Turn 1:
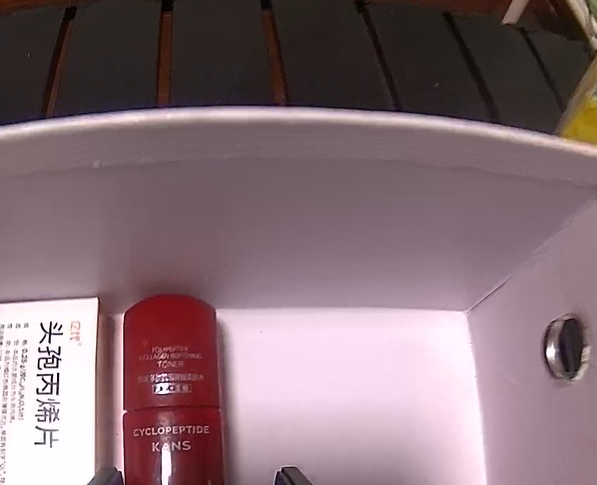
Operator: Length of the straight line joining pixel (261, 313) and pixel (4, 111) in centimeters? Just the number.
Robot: 17.8
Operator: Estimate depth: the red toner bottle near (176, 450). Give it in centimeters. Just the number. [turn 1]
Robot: 14.3
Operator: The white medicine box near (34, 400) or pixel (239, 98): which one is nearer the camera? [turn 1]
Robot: white medicine box near (34, 400)
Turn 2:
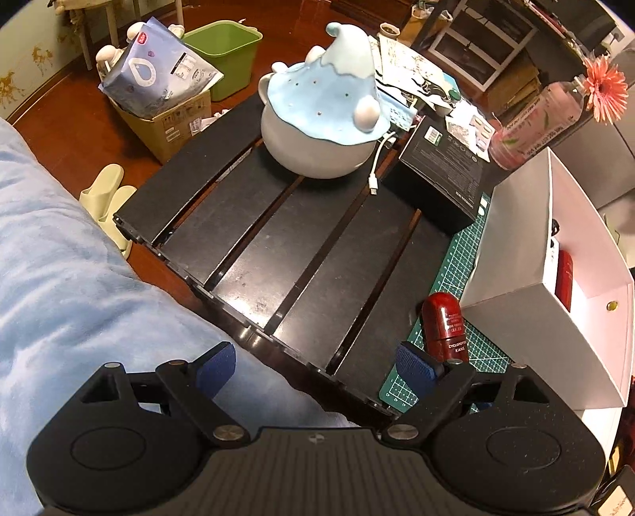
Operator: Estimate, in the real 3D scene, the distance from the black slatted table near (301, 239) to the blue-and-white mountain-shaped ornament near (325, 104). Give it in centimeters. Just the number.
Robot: 11.8
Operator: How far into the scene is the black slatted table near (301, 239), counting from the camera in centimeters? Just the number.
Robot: 25.9
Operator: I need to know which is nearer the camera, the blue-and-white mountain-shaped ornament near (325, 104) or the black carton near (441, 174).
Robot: blue-and-white mountain-shaped ornament
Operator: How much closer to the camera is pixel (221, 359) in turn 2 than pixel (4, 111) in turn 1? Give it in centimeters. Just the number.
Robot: 12.2
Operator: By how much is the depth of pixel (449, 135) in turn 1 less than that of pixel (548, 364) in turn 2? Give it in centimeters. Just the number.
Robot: 13.0
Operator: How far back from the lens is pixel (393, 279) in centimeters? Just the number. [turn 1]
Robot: 17.6
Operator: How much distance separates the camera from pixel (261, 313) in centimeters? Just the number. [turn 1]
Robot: 19.5
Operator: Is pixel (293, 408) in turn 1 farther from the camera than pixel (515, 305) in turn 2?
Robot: no
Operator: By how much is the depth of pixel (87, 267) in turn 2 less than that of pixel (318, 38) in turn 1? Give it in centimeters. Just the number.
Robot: 8.9
